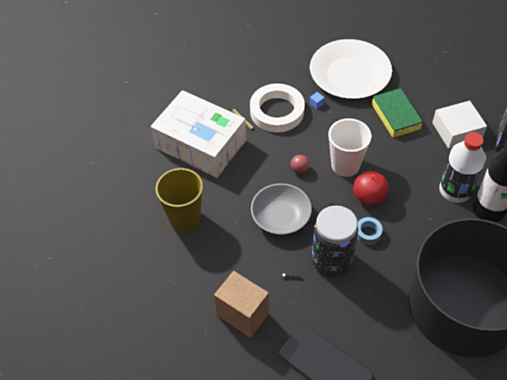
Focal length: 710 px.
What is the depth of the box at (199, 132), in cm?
138.6
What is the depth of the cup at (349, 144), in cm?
137.0
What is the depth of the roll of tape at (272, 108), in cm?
144.7
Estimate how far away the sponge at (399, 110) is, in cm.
146.2
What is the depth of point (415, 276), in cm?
114.9
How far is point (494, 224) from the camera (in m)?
1.179
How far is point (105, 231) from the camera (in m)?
1.323
